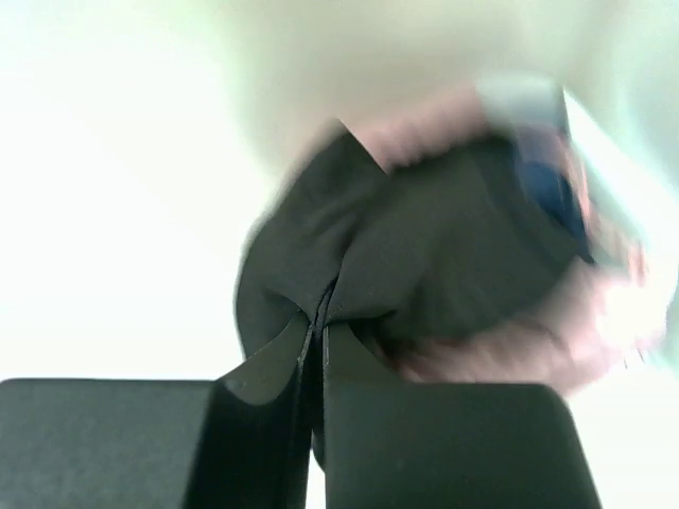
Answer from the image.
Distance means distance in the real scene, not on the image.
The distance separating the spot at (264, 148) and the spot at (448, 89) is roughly 20 centimetres.
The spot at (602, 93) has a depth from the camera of 44 centimetres.
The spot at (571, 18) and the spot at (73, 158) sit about 50 centimetres from each other.
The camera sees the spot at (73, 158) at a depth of 41 centimetres.
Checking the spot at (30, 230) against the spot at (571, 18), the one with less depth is the spot at (571, 18).
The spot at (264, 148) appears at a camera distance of 45 centimetres.
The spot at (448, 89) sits 43 centimetres from the camera.
